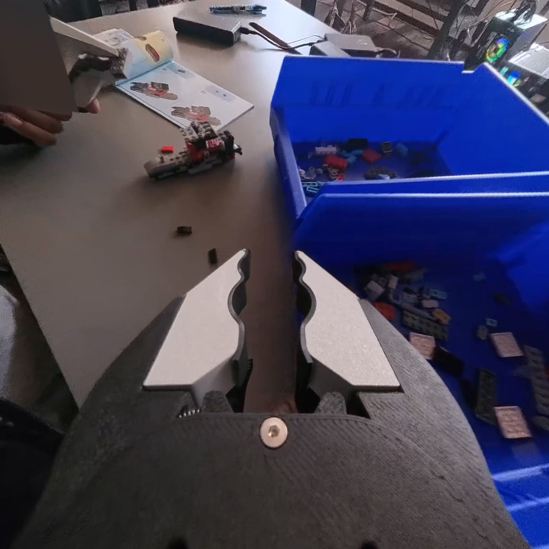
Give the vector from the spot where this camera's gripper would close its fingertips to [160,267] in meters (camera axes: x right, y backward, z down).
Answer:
(-0.124, -0.102, 0.007)

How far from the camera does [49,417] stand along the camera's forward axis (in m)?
0.25

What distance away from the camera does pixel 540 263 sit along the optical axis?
25.9cm

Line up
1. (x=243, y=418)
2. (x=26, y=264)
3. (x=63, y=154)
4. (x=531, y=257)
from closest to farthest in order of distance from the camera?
(x=243, y=418) < (x=26, y=264) < (x=531, y=257) < (x=63, y=154)

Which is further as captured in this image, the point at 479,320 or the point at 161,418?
the point at 479,320

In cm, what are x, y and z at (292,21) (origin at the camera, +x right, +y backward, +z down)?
(4.3, -55.7, -61.2)

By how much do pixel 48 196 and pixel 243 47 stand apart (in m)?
0.48

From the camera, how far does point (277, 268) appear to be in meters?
0.27

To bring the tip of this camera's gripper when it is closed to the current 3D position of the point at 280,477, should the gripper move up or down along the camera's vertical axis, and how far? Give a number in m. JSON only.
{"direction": "down", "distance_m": 0.054}

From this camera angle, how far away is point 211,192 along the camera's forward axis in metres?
0.31

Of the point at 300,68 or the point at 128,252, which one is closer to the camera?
the point at 128,252

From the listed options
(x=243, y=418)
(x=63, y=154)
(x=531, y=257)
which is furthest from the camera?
(x=63, y=154)

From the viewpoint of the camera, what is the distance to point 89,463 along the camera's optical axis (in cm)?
4.8

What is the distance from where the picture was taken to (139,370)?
0.218 feet

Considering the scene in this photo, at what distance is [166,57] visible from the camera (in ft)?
1.36

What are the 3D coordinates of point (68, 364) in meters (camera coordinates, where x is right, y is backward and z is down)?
(-0.185, -0.206, 0.080)

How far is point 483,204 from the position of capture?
203 mm

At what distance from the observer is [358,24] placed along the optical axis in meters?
2.68

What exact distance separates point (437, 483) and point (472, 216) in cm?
24.9

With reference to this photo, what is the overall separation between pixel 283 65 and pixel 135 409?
369 mm

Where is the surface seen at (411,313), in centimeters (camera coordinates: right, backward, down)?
(14.8, -25.0, 4.3)

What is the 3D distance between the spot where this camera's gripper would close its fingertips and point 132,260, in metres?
0.19

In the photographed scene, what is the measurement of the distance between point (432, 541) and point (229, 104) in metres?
0.50

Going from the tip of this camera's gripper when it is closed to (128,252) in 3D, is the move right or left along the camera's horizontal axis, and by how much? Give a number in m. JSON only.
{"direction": "left", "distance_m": 0.163}

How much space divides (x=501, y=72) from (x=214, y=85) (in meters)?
2.09

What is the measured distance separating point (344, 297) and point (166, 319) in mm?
70

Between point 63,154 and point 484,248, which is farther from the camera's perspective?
point 63,154
